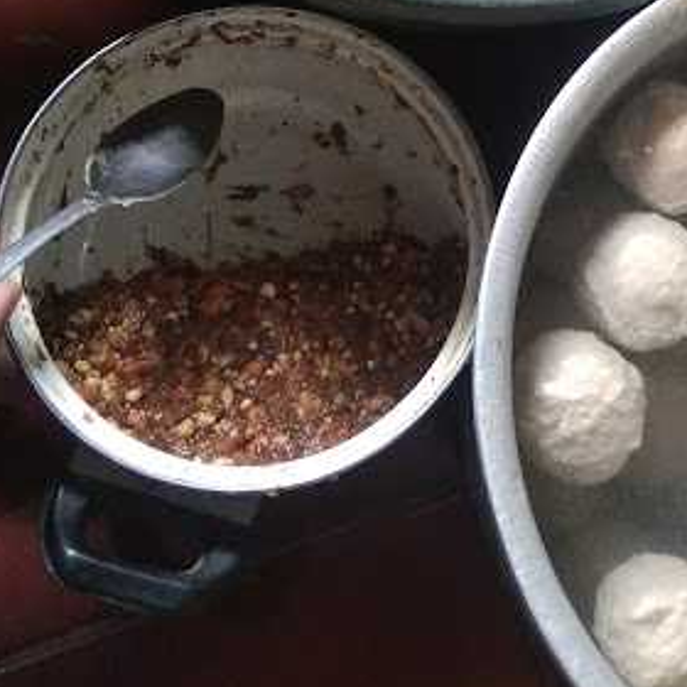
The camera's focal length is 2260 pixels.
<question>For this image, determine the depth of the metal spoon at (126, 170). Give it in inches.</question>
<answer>35.6 in.</answer>
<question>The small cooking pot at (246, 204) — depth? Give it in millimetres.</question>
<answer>971 mm.</answer>
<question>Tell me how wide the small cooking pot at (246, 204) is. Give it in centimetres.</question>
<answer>20.4 cm.</answer>
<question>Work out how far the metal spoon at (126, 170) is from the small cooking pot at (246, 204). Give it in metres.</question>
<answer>0.080 m.</answer>
